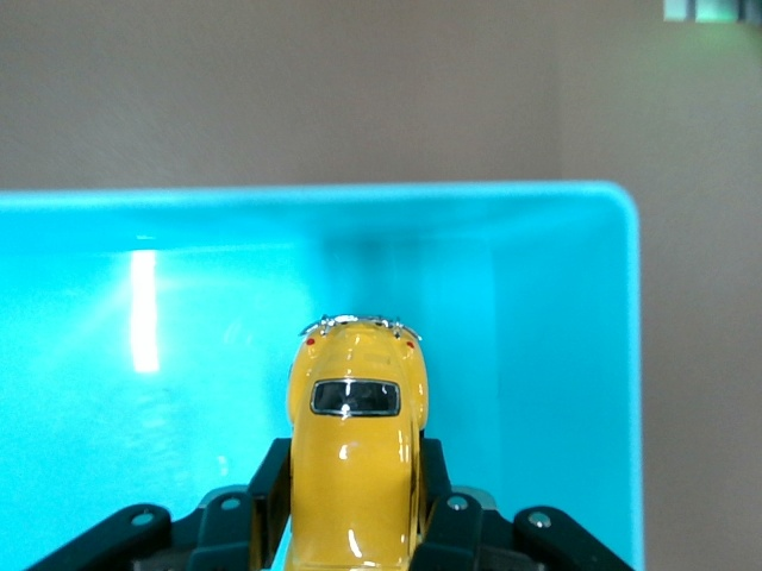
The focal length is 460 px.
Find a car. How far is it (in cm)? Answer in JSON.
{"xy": [355, 452], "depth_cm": 13.1}
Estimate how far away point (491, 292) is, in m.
0.25
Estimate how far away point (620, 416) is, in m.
0.17
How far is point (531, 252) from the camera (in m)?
0.22
